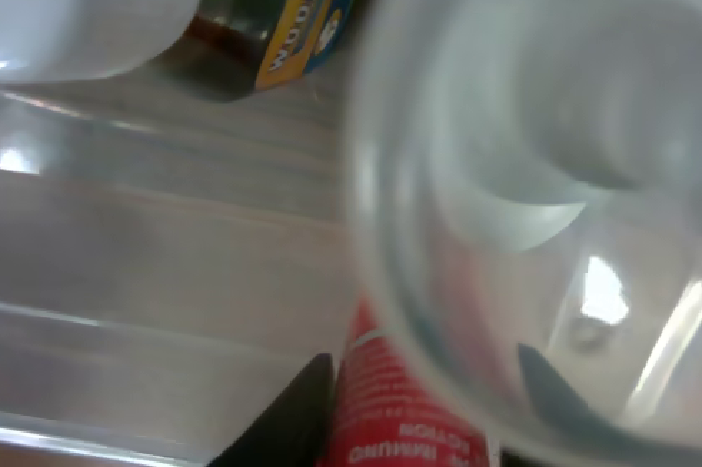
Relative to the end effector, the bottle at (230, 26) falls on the left.
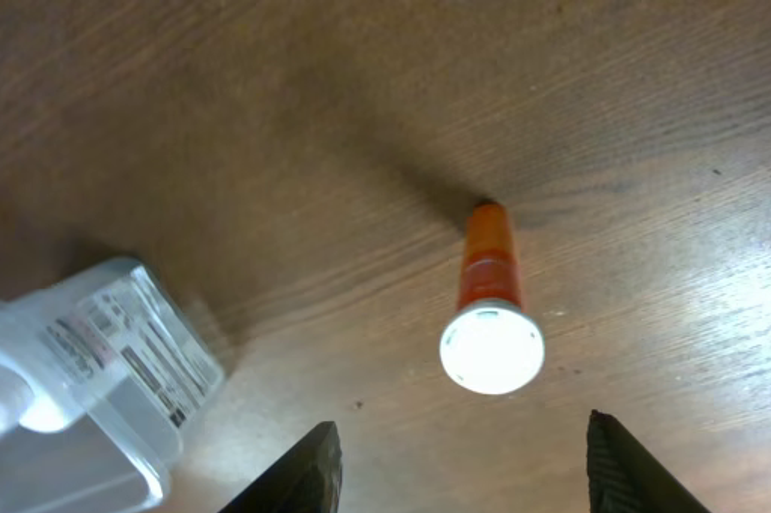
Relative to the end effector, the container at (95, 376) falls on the left.
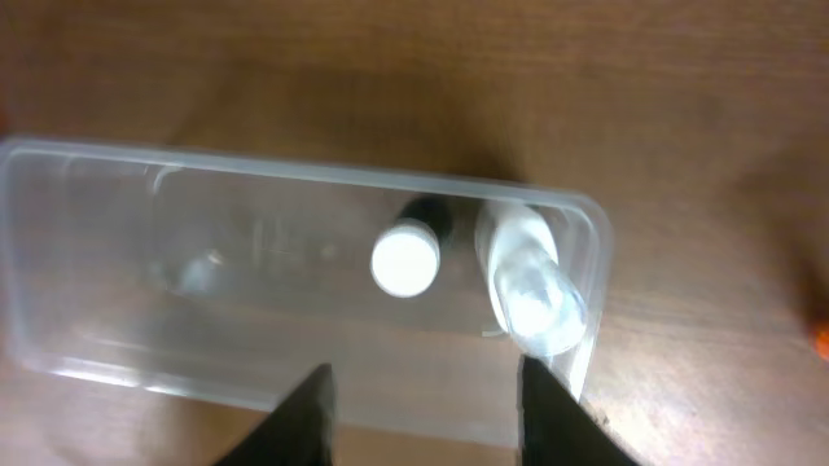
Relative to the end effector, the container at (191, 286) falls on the left.
